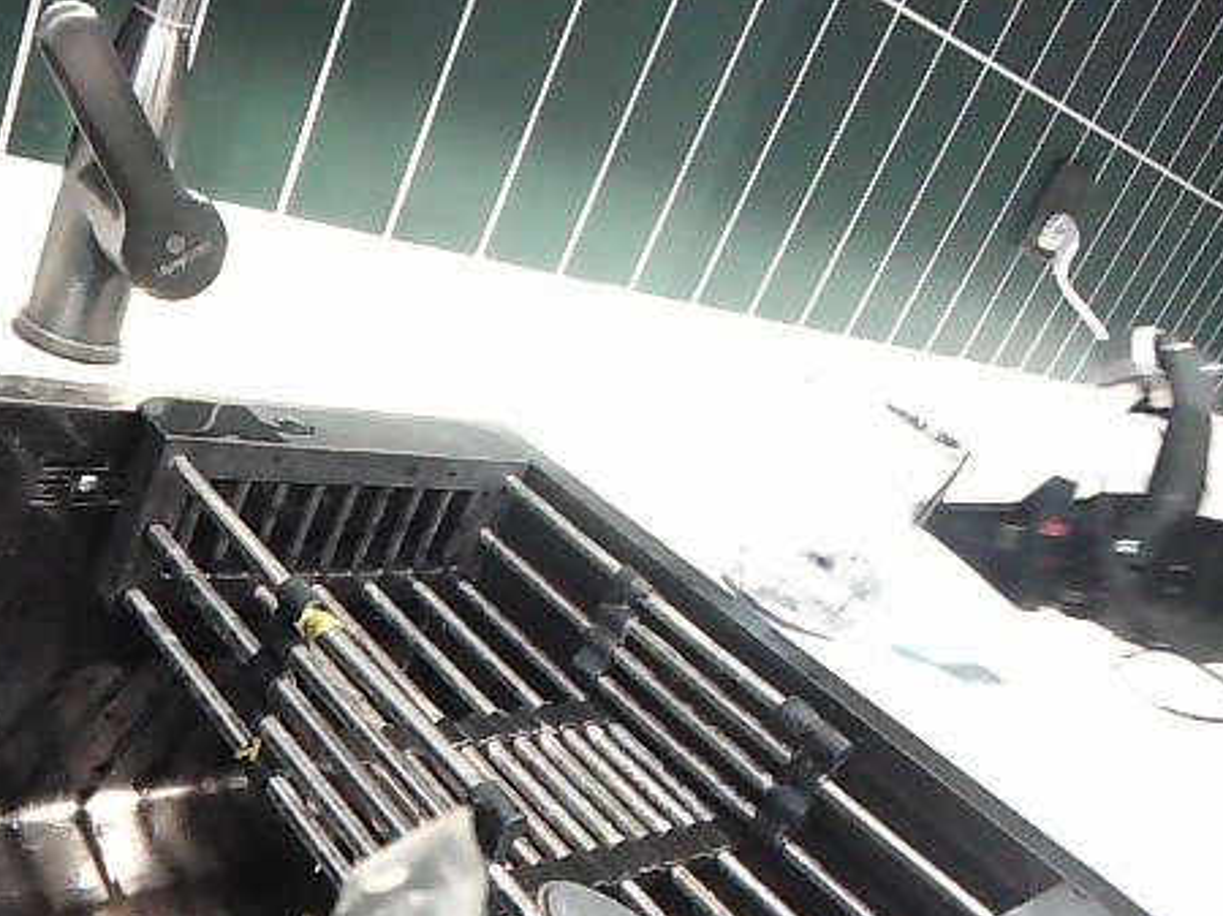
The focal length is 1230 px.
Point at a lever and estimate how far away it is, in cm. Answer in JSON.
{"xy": [175, 235], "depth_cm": 45.7}
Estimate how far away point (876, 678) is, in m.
0.563
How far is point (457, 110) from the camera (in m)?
0.698
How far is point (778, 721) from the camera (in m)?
0.509
